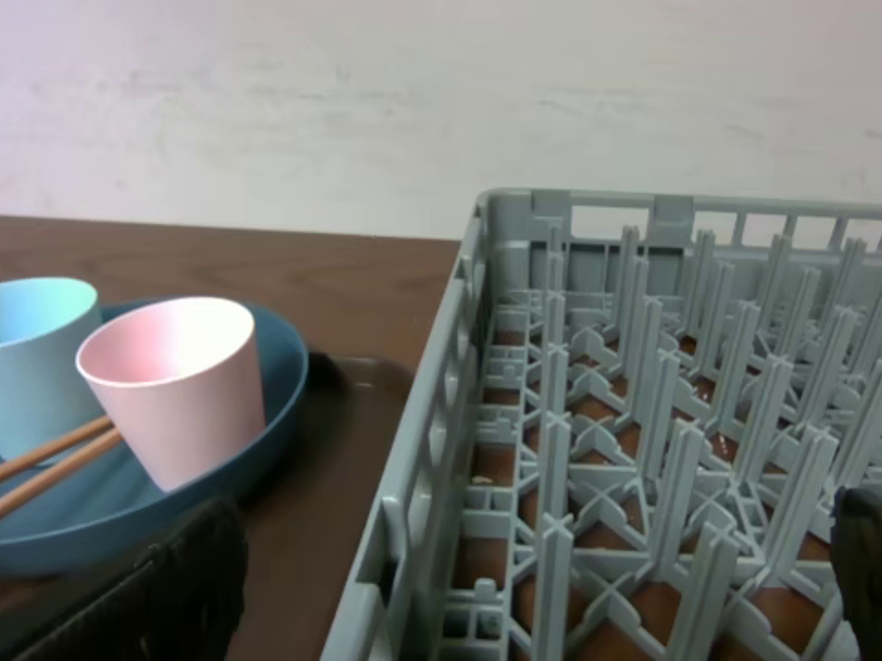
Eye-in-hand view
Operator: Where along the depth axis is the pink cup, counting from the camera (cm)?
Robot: It's about 27.2 cm away.
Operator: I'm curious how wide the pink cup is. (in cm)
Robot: Probably around 7.2 cm.
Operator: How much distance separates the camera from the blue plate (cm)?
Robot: Roughly 23.3 cm.
